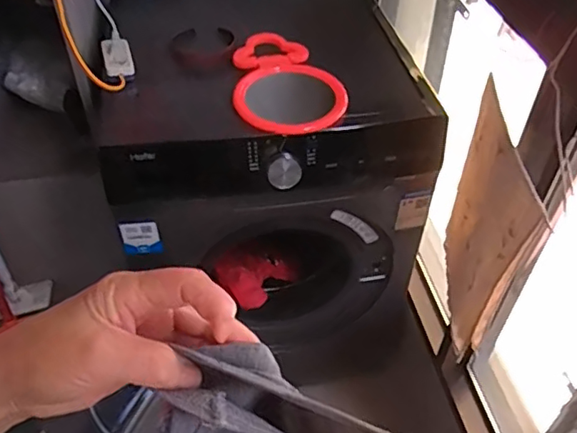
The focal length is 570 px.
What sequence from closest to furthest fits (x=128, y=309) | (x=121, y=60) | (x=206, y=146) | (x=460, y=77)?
(x=128, y=309), (x=206, y=146), (x=121, y=60), (x=460, y=77)

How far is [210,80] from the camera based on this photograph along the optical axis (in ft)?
3.468

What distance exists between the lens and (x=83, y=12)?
994 mm

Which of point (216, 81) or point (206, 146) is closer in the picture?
point (206, 146)

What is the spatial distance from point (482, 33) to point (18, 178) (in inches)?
43.60

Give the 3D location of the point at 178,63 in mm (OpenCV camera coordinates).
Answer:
(-223, -309, 1142)

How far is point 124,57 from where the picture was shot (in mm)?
1045

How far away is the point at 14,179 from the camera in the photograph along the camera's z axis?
3.977 ft

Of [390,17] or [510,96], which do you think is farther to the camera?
[390,17]

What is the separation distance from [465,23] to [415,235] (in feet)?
1.947

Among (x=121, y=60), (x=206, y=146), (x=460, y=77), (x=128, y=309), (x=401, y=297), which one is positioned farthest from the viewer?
(x=460, y=77)

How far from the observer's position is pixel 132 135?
3.373 ft

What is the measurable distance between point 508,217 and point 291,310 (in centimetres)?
60.9

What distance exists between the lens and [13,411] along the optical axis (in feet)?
0.943

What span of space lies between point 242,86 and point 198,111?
0.102m

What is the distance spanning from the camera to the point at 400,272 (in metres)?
1.247

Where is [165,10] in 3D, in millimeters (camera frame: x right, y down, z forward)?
(-260, -435, 1192)

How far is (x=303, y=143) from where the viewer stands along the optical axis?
94.2 cm

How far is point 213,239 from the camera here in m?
1.073

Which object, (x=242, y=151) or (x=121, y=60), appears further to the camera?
(x=121, y=60)

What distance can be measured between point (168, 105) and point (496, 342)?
85.6 centimetres

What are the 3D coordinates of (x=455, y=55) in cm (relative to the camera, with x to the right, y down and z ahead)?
(42.9, -41.5, 145.5)

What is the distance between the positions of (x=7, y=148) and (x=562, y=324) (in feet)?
4.027
